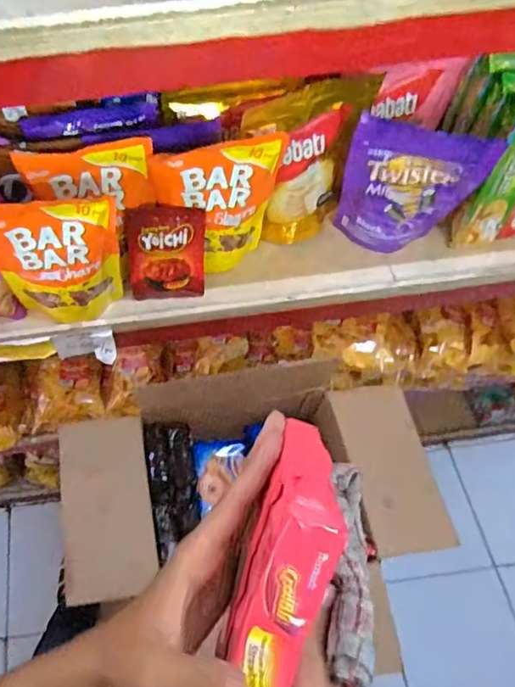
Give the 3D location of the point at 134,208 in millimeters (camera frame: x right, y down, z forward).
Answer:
(-154, -167, 628)

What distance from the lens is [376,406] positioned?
0.966 m

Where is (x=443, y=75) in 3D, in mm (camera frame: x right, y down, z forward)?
(227, -343, 706)

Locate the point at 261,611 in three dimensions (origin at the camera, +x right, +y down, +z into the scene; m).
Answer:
(-0.001, 0.126, 0.271)

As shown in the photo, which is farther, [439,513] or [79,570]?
[439,513]

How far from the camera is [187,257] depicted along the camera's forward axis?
2.196 ft

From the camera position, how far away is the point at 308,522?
260mm

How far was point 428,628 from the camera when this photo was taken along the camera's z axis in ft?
4.620

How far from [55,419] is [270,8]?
779 mm

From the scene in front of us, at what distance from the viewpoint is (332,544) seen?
263 millimetres

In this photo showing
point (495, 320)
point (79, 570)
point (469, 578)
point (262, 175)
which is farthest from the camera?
point (469, 578)

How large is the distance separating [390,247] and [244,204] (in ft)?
0.826

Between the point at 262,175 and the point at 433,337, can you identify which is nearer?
the point at 262,175

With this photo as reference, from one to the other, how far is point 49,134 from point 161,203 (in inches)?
6.04

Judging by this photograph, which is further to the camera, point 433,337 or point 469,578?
point 469,578

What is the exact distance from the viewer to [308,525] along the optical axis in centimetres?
25.9

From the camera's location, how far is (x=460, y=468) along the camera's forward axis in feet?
5.153

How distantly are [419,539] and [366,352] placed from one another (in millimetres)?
296

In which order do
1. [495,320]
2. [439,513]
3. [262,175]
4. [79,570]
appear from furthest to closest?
1. [495,320]
2. [439,513]
3. [79,570]
4. [262,175]

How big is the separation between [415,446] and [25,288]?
666mm

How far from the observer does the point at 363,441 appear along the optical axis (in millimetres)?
934

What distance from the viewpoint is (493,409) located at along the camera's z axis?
62.76 inches

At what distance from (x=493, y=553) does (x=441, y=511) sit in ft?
2.252
